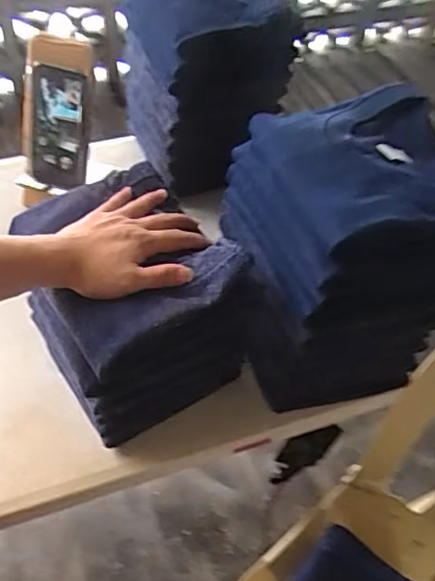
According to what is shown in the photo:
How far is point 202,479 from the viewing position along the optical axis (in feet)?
4.702

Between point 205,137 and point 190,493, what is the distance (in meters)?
0.941

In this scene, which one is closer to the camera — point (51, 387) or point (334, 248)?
point (334, 248)

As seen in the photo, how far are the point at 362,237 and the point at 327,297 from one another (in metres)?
0.067

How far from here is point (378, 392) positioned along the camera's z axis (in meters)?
0.722

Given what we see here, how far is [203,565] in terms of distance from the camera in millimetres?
1303

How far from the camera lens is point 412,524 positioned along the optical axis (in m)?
0.941

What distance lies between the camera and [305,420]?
704 mm

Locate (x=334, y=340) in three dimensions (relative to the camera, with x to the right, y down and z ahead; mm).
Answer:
(120, 53, 576)

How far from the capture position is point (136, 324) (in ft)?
1.625

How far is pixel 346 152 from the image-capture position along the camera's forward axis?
0.538 meters

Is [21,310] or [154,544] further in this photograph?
[154,544]

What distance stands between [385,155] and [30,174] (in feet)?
1.806

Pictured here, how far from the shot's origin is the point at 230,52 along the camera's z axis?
0.767 m

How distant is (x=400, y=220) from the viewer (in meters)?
0.482

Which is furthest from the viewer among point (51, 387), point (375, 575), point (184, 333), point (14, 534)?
point (14, 534)

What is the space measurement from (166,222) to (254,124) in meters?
0.143

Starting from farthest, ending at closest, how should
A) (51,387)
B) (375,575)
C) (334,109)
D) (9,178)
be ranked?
1. (9,178)
2. (375,575)
3. (51,387)
4. (334,109)

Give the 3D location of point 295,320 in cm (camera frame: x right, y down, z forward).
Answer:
(7.6, 3.0, 54.5)

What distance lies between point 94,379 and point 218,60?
1.636 feet

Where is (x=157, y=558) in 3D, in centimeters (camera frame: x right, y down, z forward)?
(-14.9, 66.5, 130.8)

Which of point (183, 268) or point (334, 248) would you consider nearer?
point (334, 248)

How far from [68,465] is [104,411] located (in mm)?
127
